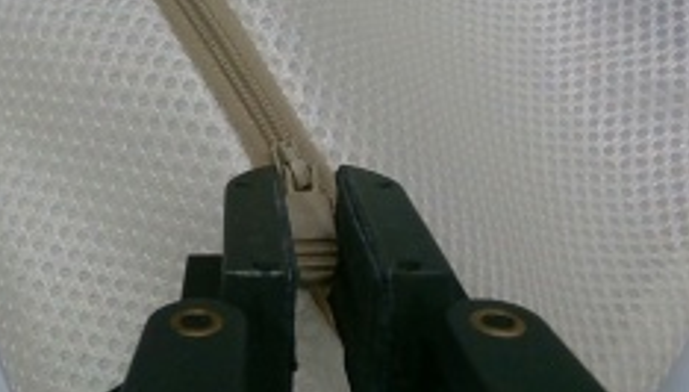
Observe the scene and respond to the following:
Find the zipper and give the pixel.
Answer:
(298, 225)

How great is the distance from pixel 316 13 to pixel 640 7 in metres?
0.113

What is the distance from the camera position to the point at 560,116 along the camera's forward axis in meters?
0.186

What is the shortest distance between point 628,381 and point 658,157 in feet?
0.230

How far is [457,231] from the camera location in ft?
0.449

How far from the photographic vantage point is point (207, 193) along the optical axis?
0.105 metres

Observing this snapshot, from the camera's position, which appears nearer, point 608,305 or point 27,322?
point 27,322

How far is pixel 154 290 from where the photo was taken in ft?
0.344

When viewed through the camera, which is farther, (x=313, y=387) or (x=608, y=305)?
(x=608, y=305)

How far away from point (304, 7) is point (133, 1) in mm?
36

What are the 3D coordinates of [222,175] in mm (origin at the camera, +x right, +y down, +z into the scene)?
(-21, -3, 105)

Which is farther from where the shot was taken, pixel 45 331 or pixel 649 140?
pixel 649 140

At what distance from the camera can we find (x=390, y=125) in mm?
138

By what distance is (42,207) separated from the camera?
115 millimetres

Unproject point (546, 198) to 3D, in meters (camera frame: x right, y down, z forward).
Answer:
(0.050, 0.001, 0.172)

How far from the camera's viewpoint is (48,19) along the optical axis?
0.127m

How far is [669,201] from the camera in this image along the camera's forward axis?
17.6cm

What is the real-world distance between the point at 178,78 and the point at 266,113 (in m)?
0.019
